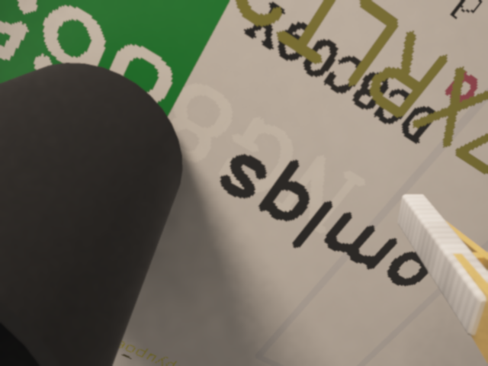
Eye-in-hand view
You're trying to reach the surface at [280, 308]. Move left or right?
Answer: Right
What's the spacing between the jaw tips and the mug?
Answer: 4 centimeters
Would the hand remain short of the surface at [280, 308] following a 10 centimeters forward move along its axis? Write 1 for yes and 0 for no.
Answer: 0
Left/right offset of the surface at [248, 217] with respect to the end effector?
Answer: Right by 1 centimeter
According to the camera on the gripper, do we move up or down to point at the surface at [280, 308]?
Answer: Down
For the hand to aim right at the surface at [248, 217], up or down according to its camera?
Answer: Down
